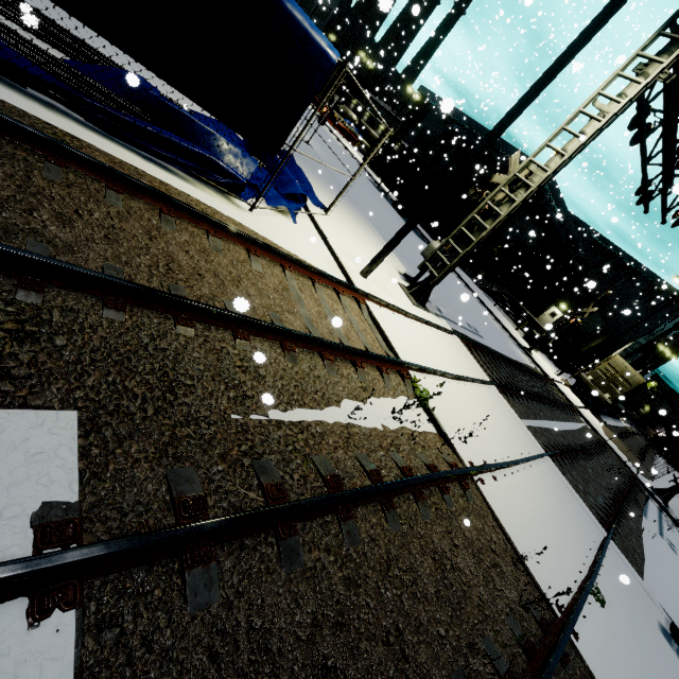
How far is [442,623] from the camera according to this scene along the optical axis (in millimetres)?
3234

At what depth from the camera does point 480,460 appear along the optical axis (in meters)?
6.20

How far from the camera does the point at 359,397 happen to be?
16.8 ft

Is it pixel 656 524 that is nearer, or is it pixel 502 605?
pixel 502 605

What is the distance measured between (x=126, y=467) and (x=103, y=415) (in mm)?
473

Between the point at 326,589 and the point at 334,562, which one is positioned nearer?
the point at 326,589

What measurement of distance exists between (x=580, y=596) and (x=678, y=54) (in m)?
11.0

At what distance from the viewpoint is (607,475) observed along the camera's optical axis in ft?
47.3

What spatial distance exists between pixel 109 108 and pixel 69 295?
4.27 meters

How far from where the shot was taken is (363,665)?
248 centimetres

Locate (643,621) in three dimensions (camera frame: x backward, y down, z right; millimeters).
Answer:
(-6336, 5257, 5673)

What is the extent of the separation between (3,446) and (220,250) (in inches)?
143

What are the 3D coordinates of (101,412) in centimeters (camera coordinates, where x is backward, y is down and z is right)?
(-254, 54, -178)

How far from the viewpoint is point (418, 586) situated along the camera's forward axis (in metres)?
3.34

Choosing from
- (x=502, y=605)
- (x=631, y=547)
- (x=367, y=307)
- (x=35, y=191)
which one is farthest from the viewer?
(x=631, y=547)

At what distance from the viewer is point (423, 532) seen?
12.9ft

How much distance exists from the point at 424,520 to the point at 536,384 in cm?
1673

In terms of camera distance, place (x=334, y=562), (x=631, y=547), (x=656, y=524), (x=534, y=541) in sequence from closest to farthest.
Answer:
(x=334, y=562)
(x=534, y=541)
(x=631, y=547)
(x=656, y=524)

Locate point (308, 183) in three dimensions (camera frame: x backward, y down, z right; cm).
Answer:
(-1158, -534, -107)

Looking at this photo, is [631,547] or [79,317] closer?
[79,317]

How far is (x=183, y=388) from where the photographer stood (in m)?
3.11

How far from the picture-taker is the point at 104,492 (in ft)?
7.02

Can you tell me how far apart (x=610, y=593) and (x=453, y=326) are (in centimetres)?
952
